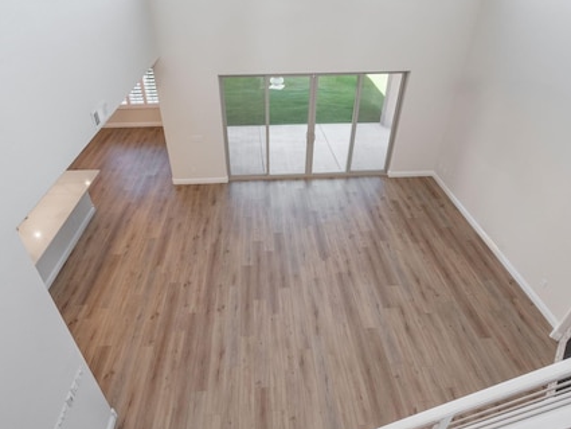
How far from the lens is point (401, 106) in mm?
6347

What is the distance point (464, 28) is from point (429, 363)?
4749mm

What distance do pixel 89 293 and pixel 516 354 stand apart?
5.02m

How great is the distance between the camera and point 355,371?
3.74 metres

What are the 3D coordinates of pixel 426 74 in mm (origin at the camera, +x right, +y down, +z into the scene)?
(2202, -2174, 6018)

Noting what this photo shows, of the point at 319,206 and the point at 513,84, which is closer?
the point at 513,84

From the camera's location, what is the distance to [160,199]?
640cm

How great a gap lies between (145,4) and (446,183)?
17.7 feet

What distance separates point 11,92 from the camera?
2082mm

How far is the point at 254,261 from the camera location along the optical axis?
5096 millimetres

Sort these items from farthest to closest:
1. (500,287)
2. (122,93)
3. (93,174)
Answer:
(93,174)
(500,287)
(122,93)

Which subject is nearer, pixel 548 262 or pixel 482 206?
pixel 548 262

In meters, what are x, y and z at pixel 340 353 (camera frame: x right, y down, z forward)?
(0.59, 1.51, 3.92)

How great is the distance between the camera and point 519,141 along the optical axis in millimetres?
4698

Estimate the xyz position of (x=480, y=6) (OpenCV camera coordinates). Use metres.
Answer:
(2.73, -2.91, 5.47)

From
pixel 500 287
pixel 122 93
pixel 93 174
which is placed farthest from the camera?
pixel 93 174

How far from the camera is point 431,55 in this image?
19.2 feet

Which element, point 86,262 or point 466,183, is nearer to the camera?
point 86,262

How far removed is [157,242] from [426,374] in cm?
394

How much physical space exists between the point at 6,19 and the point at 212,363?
10.7 ft

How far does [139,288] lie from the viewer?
4641 mm

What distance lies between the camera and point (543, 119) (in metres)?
4.29

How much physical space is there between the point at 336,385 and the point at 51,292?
12.0 ft
